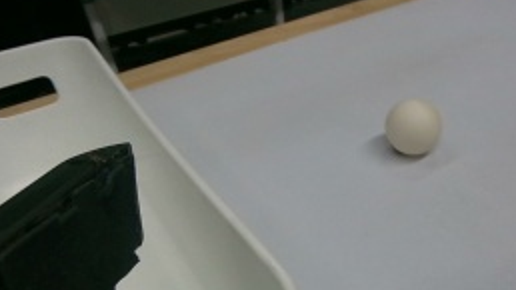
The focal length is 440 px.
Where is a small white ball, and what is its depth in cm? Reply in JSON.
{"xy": [413, 121], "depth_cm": 29.7}
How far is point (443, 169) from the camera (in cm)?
30.3
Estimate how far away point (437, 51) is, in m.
0.461
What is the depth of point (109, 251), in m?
0.076
